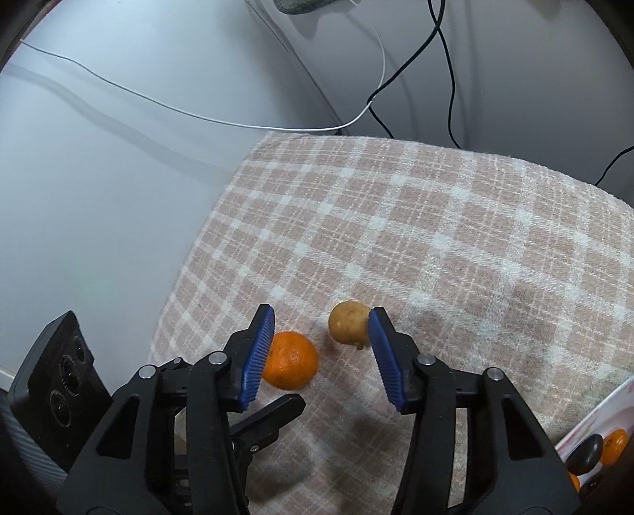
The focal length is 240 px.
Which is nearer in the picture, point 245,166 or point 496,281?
point 496,281

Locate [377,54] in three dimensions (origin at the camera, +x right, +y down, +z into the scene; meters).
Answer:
(0.077, -0.260, 0.239)

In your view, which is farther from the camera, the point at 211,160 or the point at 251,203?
the point at 211,160

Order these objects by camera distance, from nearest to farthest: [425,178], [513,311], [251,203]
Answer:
1. [513,311]
2. [425,178]
3. [251,203]

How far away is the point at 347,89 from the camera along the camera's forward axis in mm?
331

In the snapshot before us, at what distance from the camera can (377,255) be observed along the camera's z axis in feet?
0.52

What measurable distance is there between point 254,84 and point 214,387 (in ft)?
1.16

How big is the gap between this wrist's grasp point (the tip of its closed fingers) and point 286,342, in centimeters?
2.8

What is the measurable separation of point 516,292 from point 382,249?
0.09 m

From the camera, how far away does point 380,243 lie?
0.527 feet

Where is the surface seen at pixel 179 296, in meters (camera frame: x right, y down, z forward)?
(-0.167, 0.055, 0.255)

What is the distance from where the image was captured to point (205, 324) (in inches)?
8.46

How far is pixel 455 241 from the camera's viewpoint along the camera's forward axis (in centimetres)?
13.5

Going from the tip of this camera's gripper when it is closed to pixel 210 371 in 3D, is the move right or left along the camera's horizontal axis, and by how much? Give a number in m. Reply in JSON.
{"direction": "left", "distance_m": 0.037}

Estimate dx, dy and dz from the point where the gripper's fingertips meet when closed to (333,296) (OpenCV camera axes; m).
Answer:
(0.009, -0.005, 0.034)

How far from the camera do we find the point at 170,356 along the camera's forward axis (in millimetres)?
222

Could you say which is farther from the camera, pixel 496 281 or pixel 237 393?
pixel 496 281

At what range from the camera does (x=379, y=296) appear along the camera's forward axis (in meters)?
0.15

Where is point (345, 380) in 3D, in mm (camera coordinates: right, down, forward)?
(17, 81, 137)

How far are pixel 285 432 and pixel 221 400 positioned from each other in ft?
0.37

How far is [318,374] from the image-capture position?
14.7 cm

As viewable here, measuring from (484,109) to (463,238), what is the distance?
9.46 inches

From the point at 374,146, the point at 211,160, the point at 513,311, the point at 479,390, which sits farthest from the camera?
the point at 211,160

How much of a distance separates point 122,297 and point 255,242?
0.636 ft

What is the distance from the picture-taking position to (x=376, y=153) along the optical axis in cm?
19.3

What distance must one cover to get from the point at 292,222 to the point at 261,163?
0.11 m

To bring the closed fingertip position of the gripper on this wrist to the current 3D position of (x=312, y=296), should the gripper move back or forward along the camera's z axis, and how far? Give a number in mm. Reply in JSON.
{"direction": "forward", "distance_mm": 42}
